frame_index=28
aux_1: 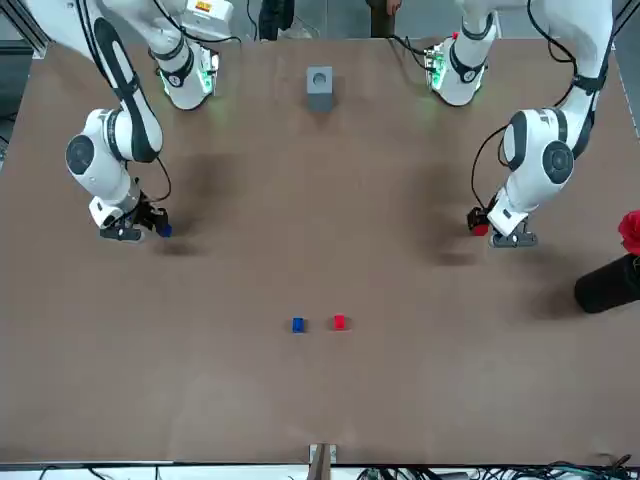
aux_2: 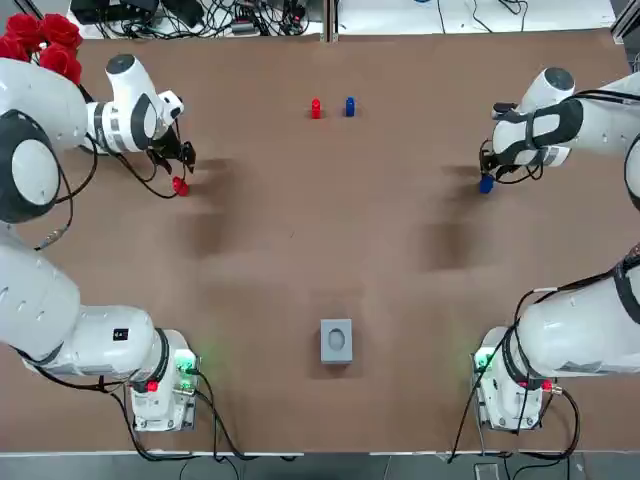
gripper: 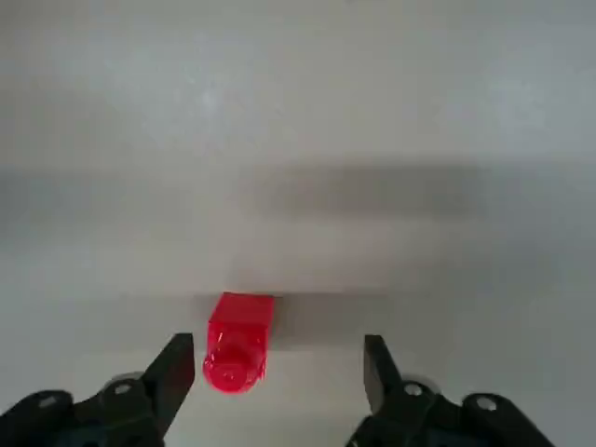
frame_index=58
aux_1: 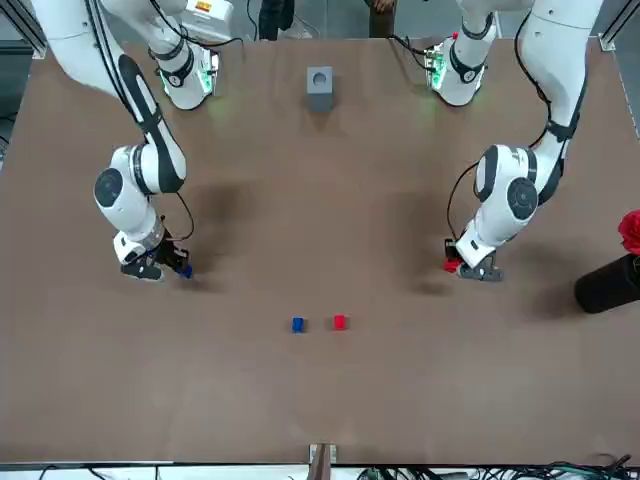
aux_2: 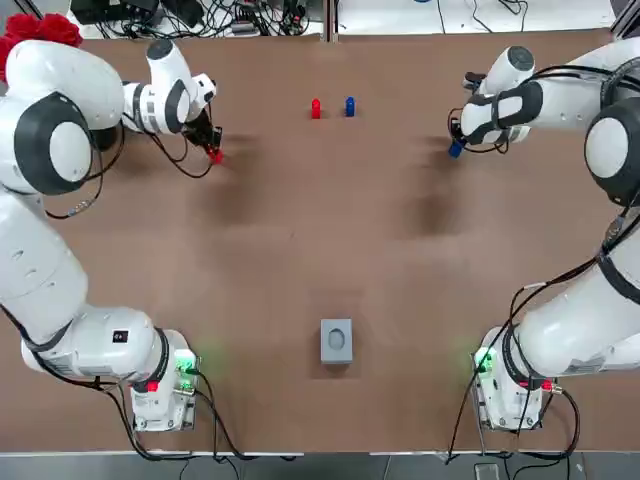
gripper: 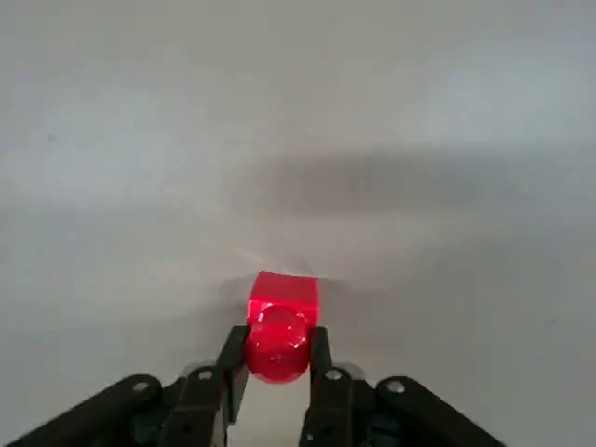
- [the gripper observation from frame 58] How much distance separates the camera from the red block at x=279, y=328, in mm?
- 140 mm
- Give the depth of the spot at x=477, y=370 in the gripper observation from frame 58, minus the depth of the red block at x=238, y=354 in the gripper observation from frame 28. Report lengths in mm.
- 36 mm
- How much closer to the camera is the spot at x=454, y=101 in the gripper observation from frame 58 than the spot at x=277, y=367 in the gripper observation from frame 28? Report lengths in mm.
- 46 mm
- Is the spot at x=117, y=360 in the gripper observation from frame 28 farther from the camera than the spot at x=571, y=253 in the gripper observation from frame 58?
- yes
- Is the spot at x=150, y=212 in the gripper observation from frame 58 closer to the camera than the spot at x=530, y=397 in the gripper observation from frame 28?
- yes
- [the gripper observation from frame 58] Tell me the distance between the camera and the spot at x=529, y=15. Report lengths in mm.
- 173 mm
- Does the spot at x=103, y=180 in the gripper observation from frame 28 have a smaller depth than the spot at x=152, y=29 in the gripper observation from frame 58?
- no
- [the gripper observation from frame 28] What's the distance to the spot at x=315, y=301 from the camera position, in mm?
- 215 mm
